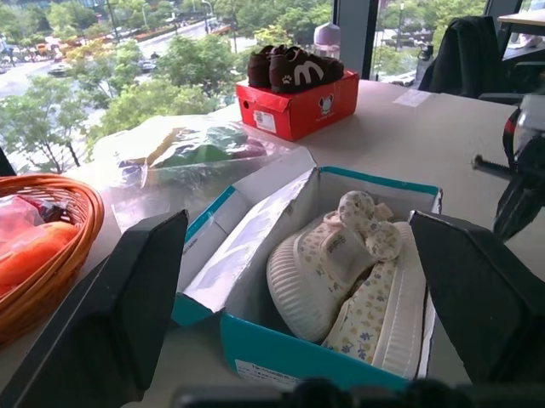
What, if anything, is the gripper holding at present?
The gripper does not appear to be holding anything.
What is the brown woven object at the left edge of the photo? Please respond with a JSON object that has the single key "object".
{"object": "wicker basket"}
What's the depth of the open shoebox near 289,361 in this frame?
22.7 centimeters
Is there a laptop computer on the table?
No, there is not.
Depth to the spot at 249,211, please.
37.8 centimeters
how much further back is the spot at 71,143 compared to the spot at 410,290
65.5 centimeters
